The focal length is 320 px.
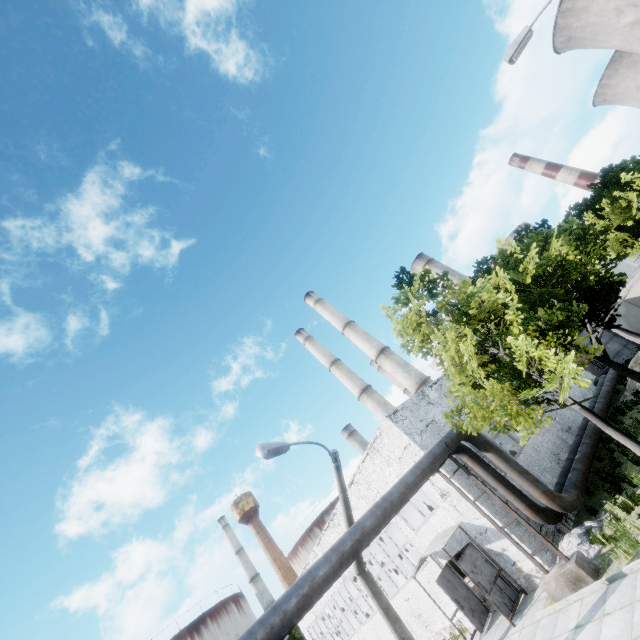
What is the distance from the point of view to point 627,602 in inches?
297

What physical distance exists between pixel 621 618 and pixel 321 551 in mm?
19303

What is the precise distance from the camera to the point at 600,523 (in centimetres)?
1112

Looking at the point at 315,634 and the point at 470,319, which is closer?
the point at 470,319

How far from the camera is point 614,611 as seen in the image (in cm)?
770

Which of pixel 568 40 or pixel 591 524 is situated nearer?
pixel 591 524

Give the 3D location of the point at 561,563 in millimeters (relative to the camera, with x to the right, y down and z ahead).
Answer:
(7541, 7603, 9992)

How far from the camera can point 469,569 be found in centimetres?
1279

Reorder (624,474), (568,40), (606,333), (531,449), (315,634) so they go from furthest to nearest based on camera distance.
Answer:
1. (568,40)
2. (315,634)
3. (606,333)
4. (531,449)
5. (624,474)

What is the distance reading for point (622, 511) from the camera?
33.2 feet

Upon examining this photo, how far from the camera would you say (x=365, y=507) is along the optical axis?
18062 millimetres

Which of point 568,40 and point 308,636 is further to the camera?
point 568,40

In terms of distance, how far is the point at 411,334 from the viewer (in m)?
11.7

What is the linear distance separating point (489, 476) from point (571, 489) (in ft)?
8.86

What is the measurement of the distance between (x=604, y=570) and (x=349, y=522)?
732 cm

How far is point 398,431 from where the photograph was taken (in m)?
15.1

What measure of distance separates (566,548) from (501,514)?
7.01ft

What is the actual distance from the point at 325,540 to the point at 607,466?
17.0 meters

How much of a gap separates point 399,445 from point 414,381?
2275 cm

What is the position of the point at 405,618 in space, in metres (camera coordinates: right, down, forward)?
(4.73, 16.50, 17.69)

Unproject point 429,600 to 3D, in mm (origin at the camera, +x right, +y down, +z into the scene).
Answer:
(5491, 14066, 16047)

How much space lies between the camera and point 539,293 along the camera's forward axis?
1096 centimetres

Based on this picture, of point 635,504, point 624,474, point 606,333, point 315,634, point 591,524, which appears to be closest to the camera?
point 635,504
